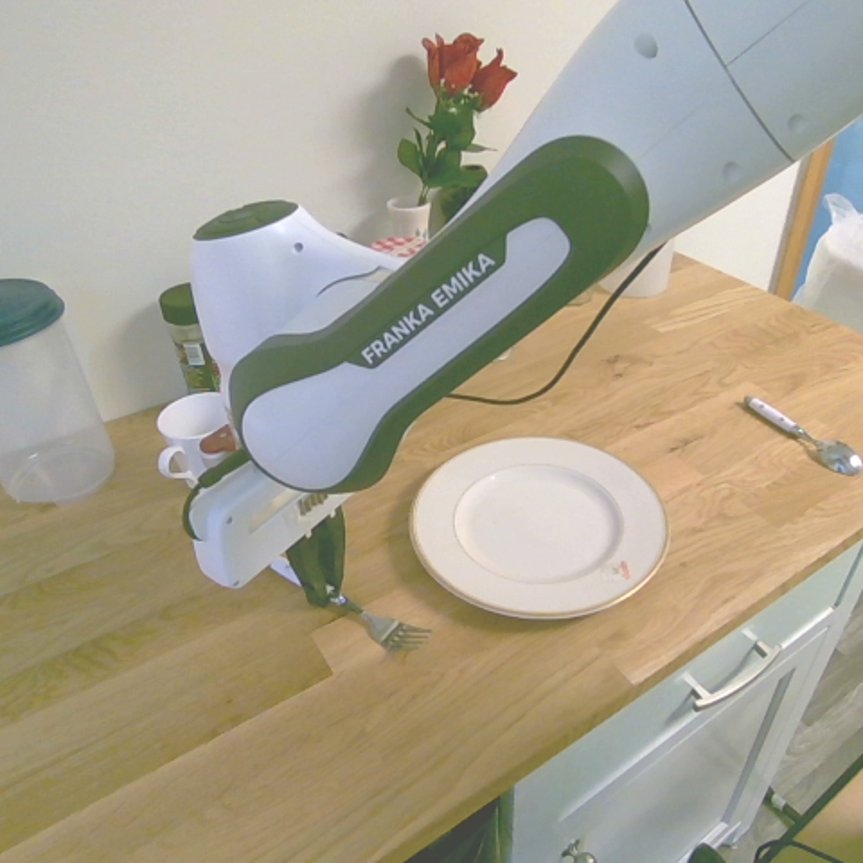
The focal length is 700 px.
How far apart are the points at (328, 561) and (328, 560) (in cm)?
0.2
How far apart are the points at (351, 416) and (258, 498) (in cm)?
19.0
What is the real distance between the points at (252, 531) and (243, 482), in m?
0.038
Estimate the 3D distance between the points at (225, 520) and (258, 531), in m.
0.035
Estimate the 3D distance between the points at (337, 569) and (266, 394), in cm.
30.7
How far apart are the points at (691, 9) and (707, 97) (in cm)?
3.3
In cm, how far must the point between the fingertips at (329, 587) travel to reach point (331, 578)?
2.5
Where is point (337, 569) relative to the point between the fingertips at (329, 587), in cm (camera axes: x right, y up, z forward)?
1.0, 2.0, -1.8
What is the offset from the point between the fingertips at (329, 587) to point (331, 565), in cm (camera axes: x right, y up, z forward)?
0.7, 2.5, -2.7
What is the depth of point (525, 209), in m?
0.295
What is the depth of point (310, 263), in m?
0.435
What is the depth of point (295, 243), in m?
0.431
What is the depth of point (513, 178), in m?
0.295
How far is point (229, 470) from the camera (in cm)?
49.7
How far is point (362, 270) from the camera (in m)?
0.434
